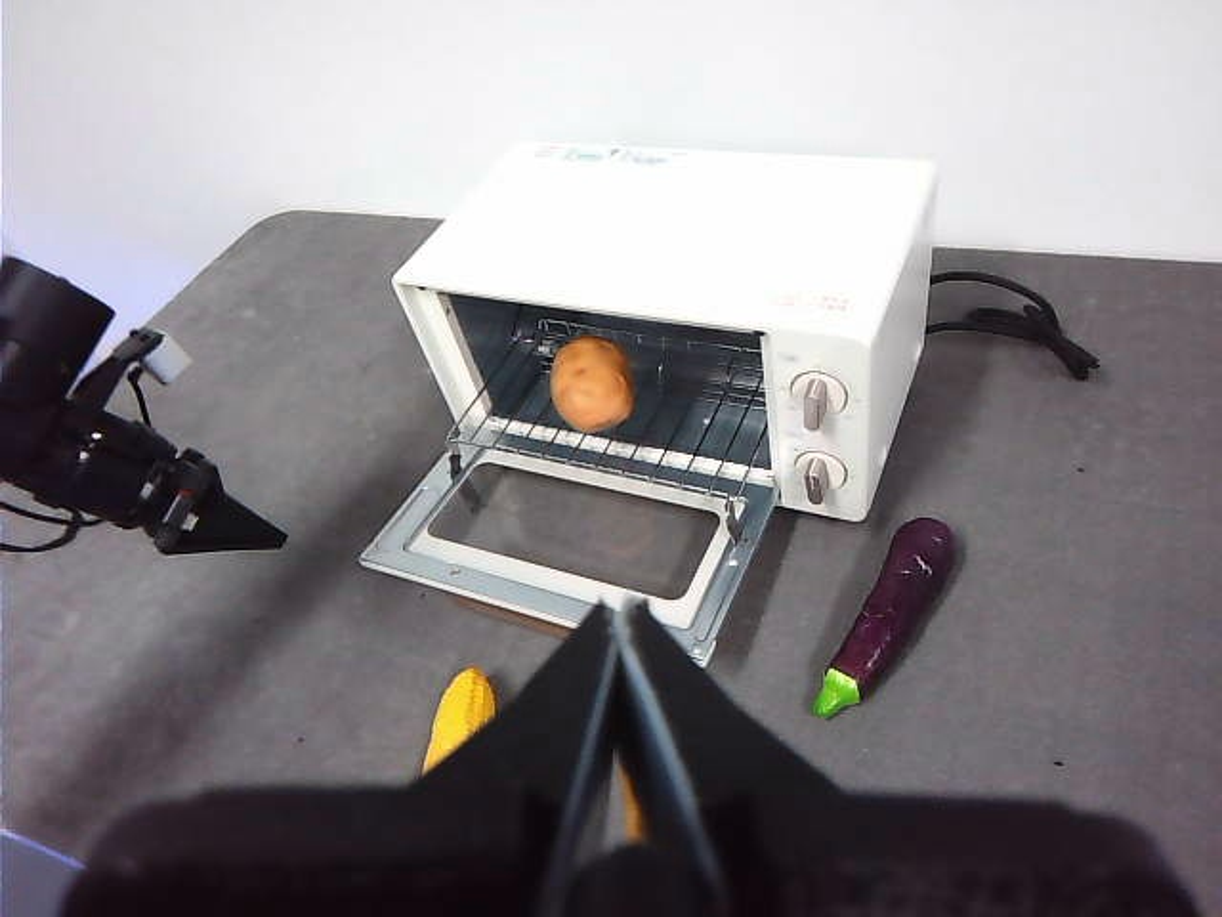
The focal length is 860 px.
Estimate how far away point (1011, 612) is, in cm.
59.9
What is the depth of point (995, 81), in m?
0.75
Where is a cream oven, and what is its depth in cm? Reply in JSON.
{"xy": [757, 281], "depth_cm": 56.5}
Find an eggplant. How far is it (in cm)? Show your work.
Position in the image: (919, 562)
Edge pixels: (861, 609), (911, 634)
Size in pixels = sqrt((911 - 861)^2 + (634 - 609)^2) = 56 px
Real size: about 3.6 cm
Depth = focal length * real size / size in pixels = 860 * 3.6 / 56 = 55.3 cm
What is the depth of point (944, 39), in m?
0.74
